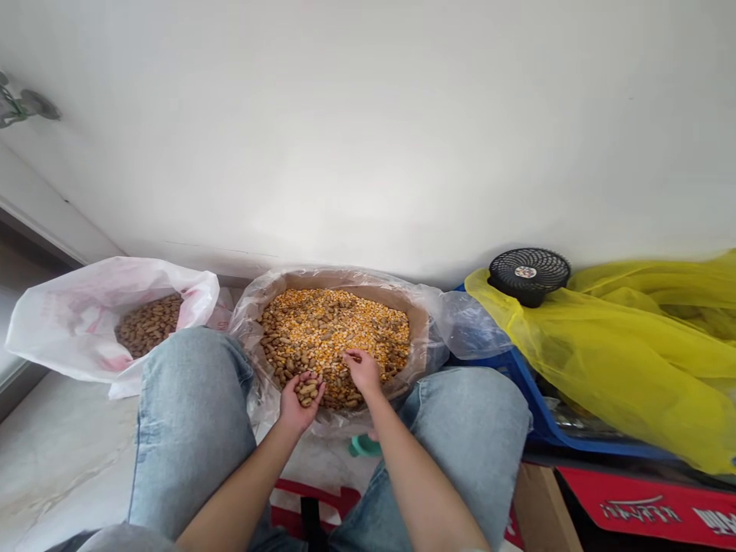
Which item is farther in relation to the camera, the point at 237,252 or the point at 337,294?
the point at 337,294

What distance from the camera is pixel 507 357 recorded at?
0.556m

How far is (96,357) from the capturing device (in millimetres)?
419

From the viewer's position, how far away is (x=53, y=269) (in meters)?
0.532

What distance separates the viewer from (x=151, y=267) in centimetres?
52.1

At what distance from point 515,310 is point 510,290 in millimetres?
145

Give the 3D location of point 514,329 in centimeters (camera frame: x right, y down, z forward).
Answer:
(27.6, 13.8, 53.5)

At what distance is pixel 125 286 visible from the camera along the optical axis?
51.7 centimetres

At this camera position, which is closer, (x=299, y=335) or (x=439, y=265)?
(x=299, y=335)

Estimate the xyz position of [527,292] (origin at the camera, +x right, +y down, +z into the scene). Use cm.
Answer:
(36.3, 5.1, 65.1)

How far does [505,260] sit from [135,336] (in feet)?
3.484

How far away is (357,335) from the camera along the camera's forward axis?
639 mm

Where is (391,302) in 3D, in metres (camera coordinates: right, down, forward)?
(0.066, 0.107, 0.775)

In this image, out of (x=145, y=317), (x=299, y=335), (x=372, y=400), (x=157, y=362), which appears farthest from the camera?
(x=145, y=317)

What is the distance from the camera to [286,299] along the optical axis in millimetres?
726

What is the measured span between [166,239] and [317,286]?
0.488m

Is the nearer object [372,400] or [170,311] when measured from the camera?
[372,400]

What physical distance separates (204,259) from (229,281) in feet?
0.635

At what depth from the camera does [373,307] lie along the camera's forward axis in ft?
2.655

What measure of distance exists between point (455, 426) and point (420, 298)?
0.363 m

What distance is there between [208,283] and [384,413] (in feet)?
1.749

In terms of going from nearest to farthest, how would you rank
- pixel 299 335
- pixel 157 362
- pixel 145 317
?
1. pixel 157 362
2. pixel 299 335
3. pixel 145 317

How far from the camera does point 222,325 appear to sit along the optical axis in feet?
2.304
